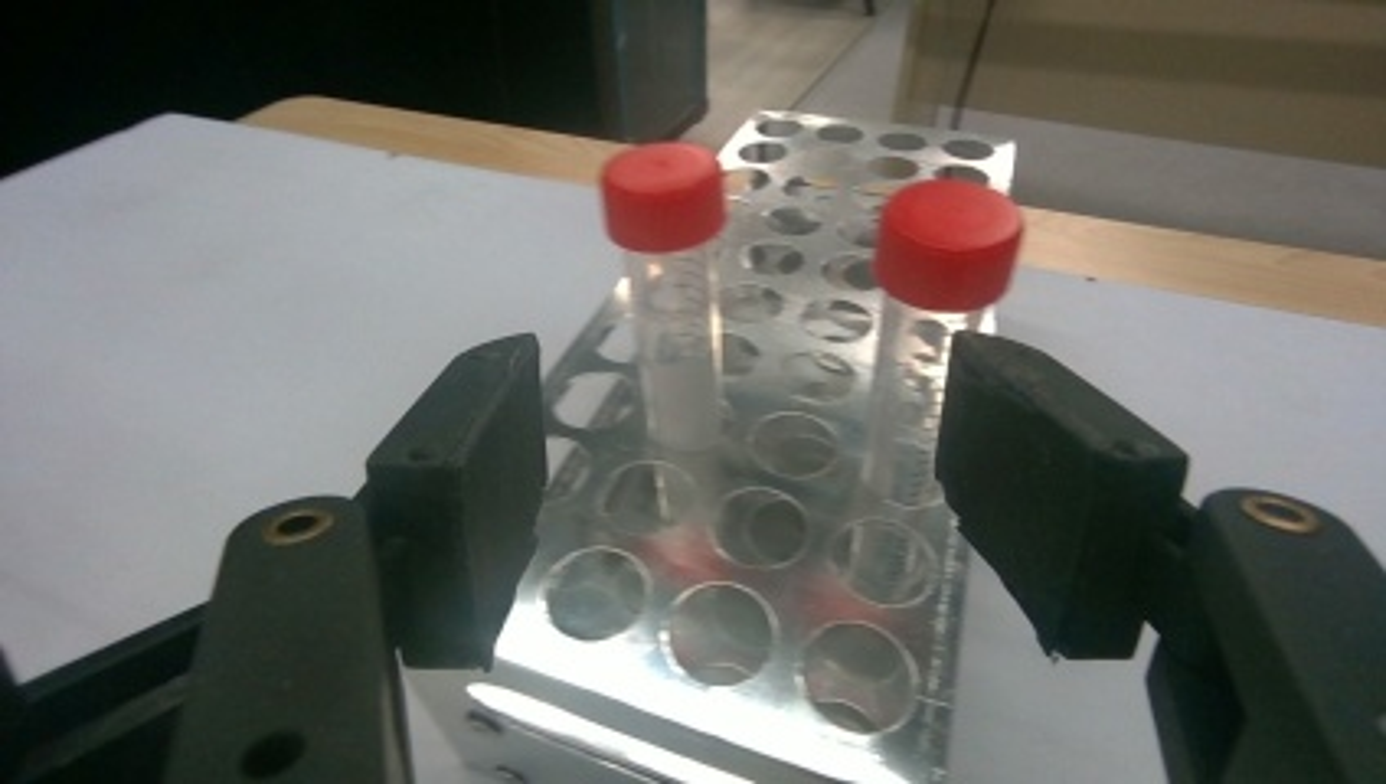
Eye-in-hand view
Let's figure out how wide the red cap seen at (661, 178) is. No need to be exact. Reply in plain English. About 0.02 metres, judging by the image.
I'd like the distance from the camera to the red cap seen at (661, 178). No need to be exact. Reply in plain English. Looks like 0.12 metres.
